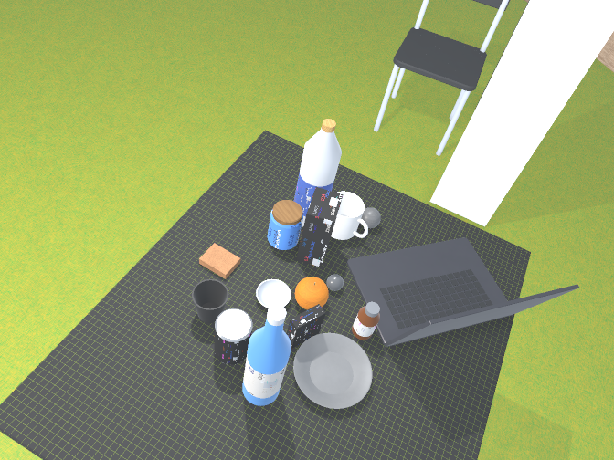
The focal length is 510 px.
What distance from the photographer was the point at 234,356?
1023 mm

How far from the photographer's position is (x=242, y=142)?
105.73 inches

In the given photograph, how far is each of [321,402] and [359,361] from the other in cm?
13.1

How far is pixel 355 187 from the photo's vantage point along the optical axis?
1.452 m

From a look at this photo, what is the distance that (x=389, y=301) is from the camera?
3.946ft

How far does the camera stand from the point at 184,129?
2.684m

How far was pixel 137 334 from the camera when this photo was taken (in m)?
1.067

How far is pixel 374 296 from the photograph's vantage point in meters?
1.207

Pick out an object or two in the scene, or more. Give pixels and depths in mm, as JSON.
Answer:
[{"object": "box", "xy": [219, 260], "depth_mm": 1194}, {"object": "ball", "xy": [334, 282], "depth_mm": 1185}, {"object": "laptop", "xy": [434, 290], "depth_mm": 1245}, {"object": "bottle", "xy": [366, 320], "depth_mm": 1087}]

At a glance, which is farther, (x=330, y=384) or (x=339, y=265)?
(x=339, y=265)

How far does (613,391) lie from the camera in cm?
207.3

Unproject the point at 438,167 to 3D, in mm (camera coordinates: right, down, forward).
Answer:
(724, -345, 2803)

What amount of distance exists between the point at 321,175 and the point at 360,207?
0.584ft

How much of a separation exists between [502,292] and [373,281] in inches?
13.07

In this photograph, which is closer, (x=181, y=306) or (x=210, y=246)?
(x=181, y=306)

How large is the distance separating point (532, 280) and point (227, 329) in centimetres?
185.1

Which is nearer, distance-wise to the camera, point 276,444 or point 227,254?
point 276,444

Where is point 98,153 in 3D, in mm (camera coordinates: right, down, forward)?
(-1020, -373, 2474)
